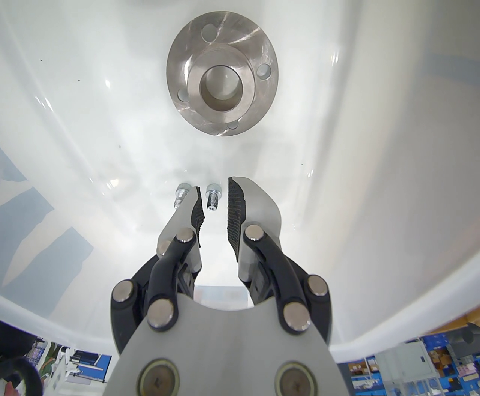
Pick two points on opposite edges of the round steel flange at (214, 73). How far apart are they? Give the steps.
True size ≈ 5.5 cm
Opposite edges: (166, 73), (278, 73)
Apparent size = 278 − 166 = 112 px
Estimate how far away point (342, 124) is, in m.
0.106
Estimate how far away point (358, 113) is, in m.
0.101
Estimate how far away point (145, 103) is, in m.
0.106
